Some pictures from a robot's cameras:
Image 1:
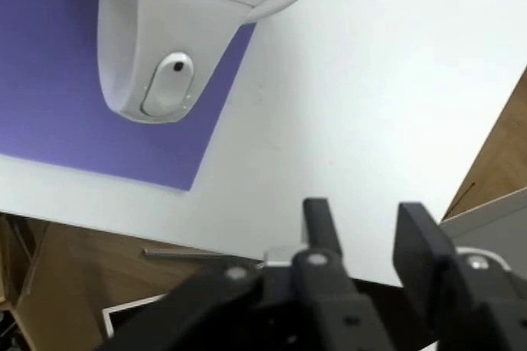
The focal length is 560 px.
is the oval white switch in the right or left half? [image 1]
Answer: Left.
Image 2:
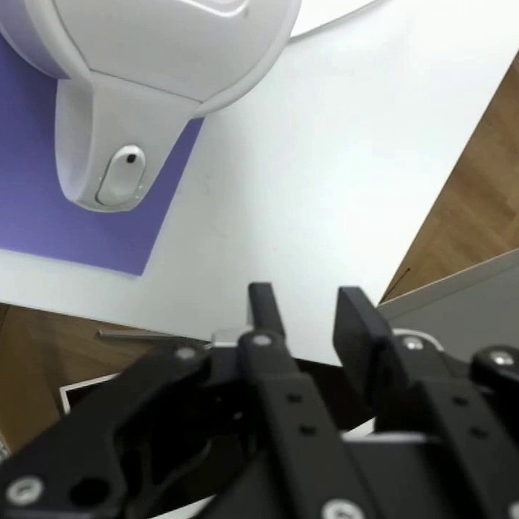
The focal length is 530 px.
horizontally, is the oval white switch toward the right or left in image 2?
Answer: Left.
